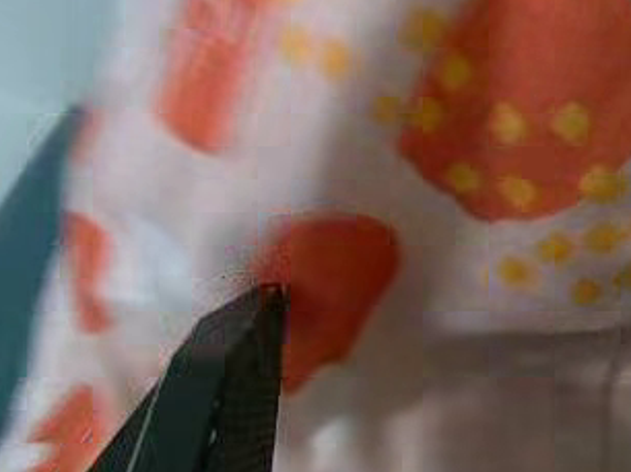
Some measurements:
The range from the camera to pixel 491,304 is 0.117 metres.
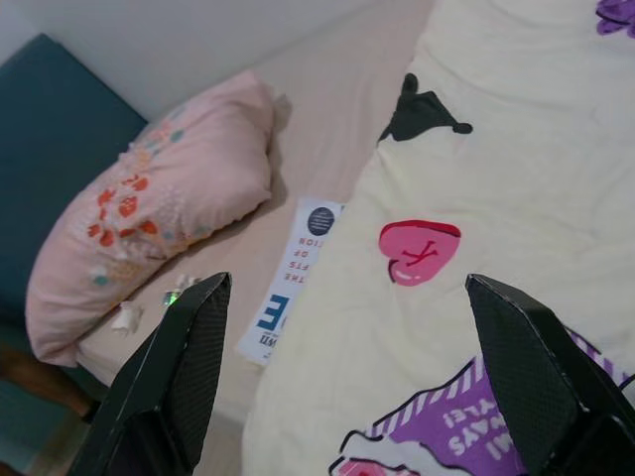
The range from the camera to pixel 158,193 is 0.686 metres.
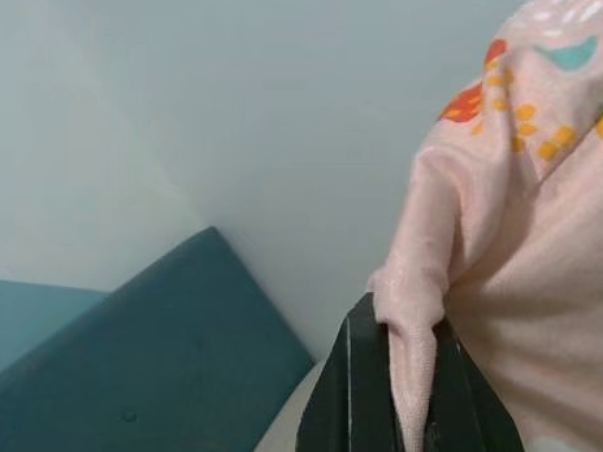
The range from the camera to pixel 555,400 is 0.095 metres.
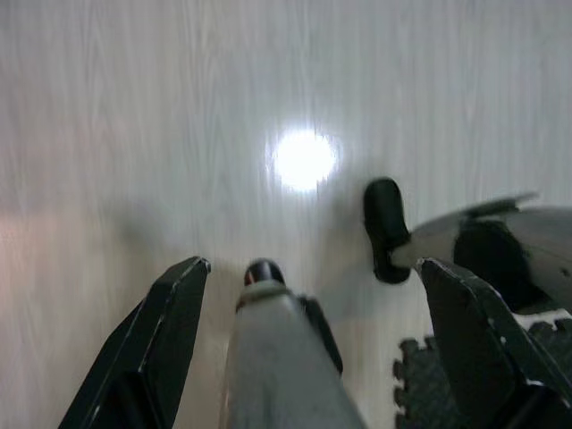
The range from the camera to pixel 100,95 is 0.564 metres.
